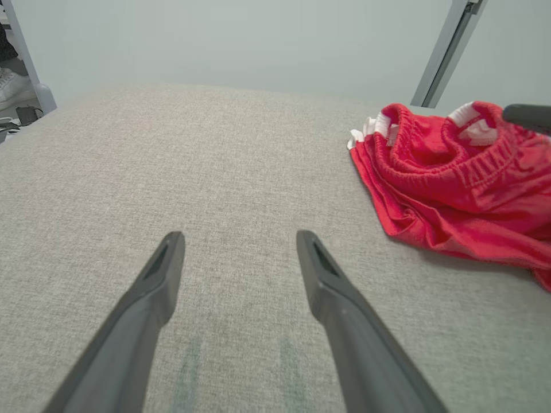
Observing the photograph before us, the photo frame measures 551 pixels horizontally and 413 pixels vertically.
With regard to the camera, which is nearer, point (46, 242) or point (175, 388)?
point (175, 388)

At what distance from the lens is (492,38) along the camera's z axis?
581 millimetres

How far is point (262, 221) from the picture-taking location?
0.20 metres

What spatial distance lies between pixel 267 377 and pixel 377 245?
0.11m

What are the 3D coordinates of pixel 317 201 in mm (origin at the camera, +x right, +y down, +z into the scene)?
(31, -4, 220)

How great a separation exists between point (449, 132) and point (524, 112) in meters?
0.05

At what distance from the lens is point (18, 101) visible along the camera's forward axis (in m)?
1.08

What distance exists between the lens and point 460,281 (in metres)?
0.18

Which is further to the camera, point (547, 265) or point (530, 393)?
point (547, 265)

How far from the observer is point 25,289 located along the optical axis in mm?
149

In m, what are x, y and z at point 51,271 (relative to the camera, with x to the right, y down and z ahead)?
(-0.136, 0.040, 0.158)

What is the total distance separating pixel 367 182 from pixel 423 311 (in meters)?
0.10

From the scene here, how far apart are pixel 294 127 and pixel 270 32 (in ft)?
1.28

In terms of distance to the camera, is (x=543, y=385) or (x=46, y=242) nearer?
(x=543, y=385)

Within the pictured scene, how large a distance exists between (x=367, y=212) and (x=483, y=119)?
0.10 m

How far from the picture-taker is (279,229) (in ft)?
0.64

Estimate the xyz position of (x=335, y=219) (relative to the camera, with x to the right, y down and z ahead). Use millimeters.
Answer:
(42, 9, 208)

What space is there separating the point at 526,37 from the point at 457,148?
1.981 ft

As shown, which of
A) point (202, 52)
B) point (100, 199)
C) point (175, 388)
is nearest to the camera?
point (175, 388)

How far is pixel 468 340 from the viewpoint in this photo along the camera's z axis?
16.0 cm

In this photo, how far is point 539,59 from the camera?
59.9cm

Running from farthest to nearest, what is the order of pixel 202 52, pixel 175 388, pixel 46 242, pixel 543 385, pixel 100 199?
1. pixel 202 52
2. pixel 100 199
3. pixel 46 242
4. pixel 543 385
5. pixel 175 388

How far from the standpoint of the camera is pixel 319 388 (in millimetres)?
137
